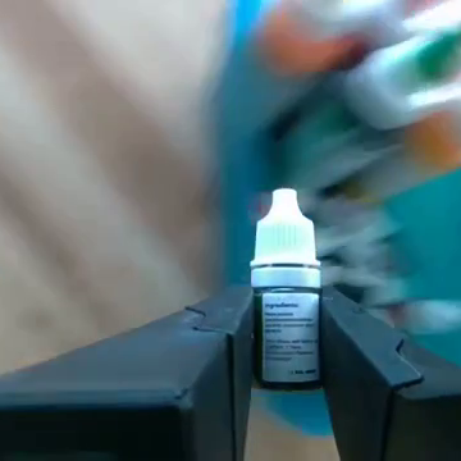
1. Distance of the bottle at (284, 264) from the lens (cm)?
roughly 9.9 cm
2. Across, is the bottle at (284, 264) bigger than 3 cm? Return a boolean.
false
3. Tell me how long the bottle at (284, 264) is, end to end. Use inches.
roughly 1.9 in
